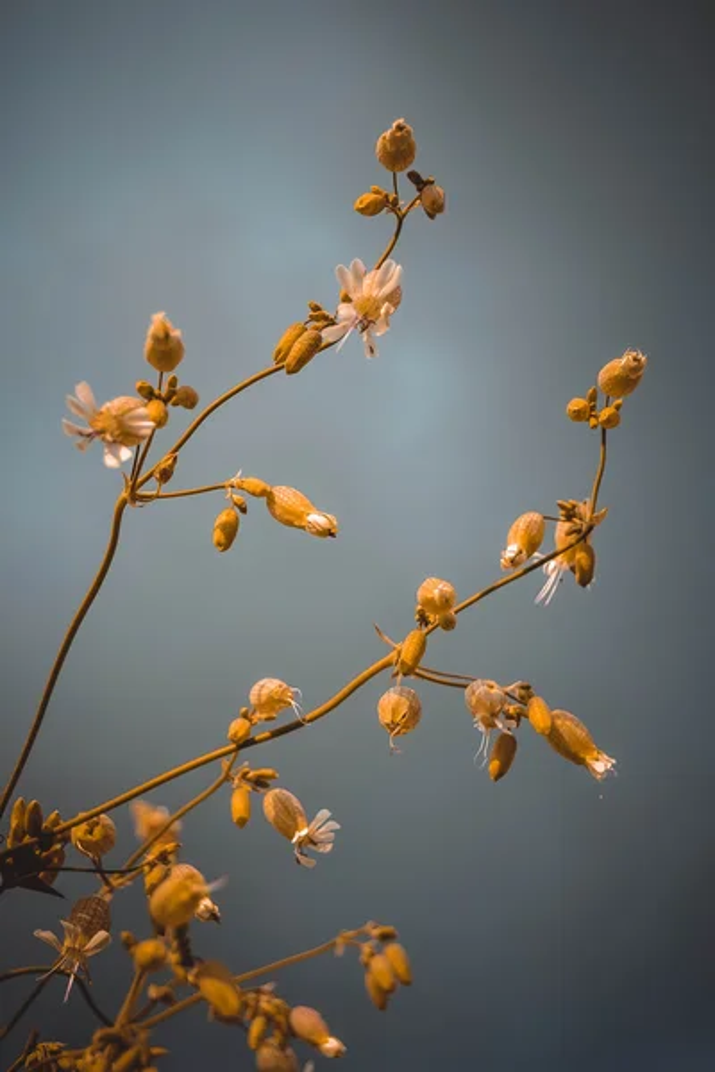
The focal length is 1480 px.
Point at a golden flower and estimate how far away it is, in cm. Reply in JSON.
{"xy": [108, 424], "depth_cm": 31.9}
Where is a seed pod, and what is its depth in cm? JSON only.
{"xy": [578, 744], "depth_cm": 34.4}
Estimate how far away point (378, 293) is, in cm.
35.3
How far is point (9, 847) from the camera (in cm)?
33.5
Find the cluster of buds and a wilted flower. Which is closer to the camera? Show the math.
Cluster of buds: at (383, 965), depth ~ 30.2 cm
Wilted flower: at (365, 304), depth ~ 35.4 cm
Compare the depths: 30.2 < 35.4
Closer: cluster of buds
